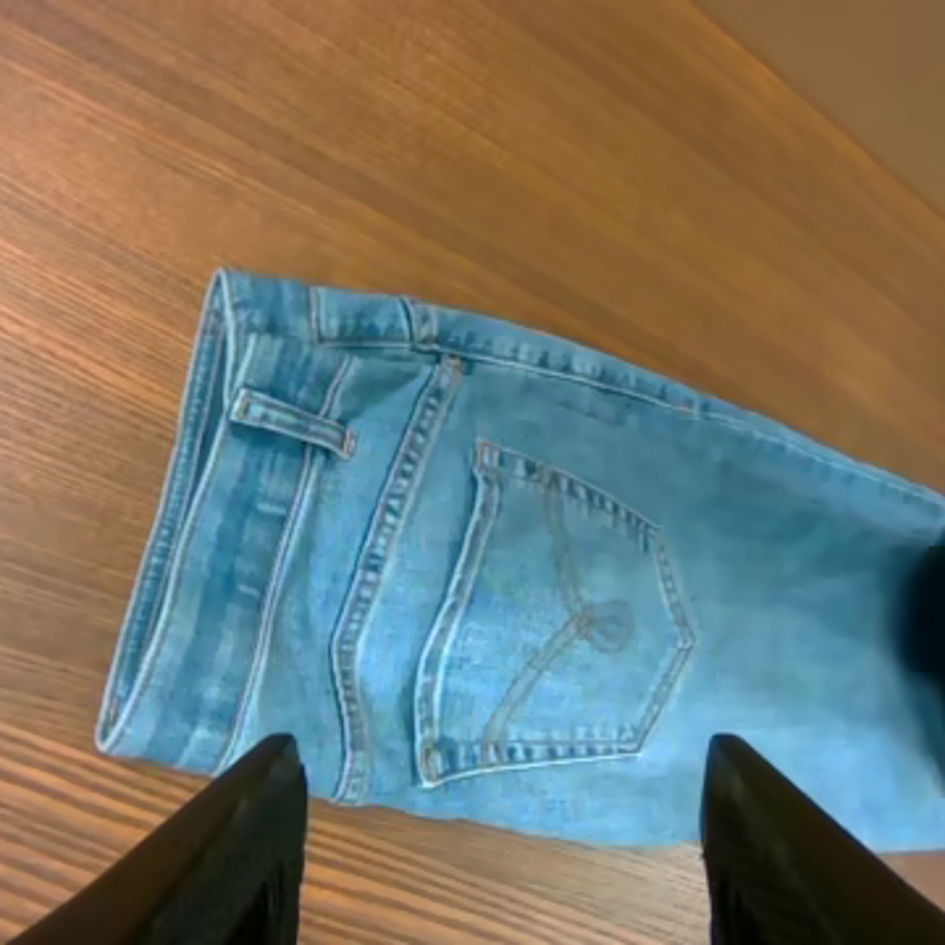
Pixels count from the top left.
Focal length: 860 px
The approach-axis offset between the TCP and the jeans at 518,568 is 24.8 cm.
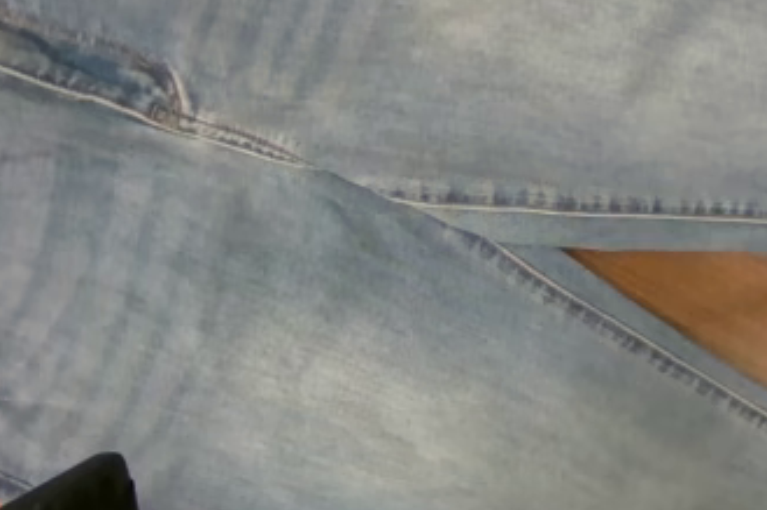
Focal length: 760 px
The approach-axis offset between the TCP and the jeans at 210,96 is 28.9 cm.
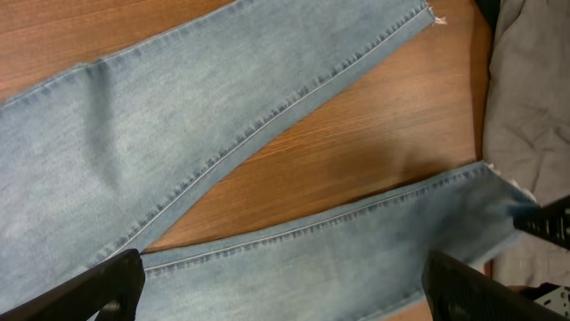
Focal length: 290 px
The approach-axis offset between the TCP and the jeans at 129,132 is 24.6 cm.
